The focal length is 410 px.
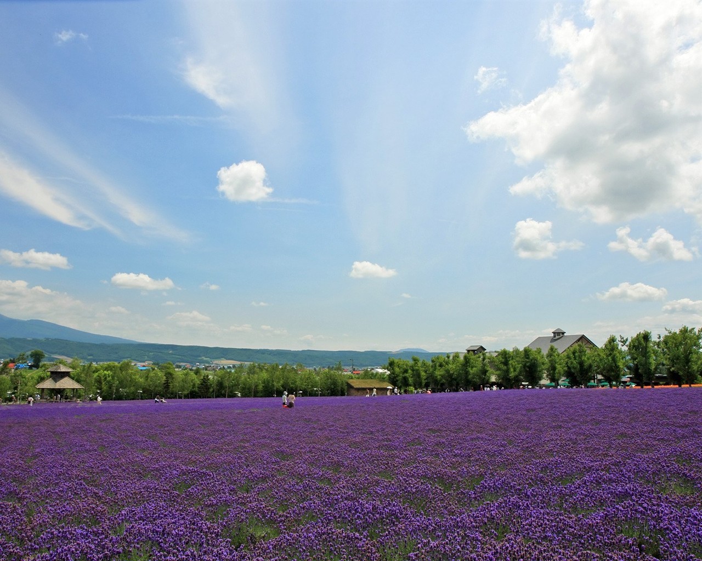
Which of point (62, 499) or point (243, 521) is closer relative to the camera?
point (243, 521)

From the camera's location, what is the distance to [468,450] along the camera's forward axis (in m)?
9.67

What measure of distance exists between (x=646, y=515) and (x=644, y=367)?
4955 centimetres

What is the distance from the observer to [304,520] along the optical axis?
5.77 metres

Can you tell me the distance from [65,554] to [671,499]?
762 cm

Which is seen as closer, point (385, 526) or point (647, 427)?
point (385, 526)

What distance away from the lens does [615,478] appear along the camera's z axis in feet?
21.8

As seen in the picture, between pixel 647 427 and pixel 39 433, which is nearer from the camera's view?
pixel 647 427

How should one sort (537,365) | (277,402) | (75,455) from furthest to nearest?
(537,365)
(277,402)
(75,455)

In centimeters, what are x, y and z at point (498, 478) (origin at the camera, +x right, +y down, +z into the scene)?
(256, 344, 704)

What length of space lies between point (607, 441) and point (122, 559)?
10.2m

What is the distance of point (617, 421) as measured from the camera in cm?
1290

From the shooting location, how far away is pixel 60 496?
7.09 m

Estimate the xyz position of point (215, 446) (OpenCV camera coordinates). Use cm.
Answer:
(-407, 499, 1220)

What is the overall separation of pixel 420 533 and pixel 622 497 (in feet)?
10.4

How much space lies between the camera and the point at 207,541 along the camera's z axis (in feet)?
16.2

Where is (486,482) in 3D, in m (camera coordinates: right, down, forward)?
(2.28, 3.40, 6.82)

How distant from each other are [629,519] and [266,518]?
4.70 m

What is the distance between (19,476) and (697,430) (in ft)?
53.3

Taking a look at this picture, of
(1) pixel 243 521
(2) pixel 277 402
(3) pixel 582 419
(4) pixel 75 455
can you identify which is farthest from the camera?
(2) pixel 277 402

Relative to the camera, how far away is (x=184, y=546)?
4766mm

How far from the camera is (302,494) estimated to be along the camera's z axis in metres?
6.76

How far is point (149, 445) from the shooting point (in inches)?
496
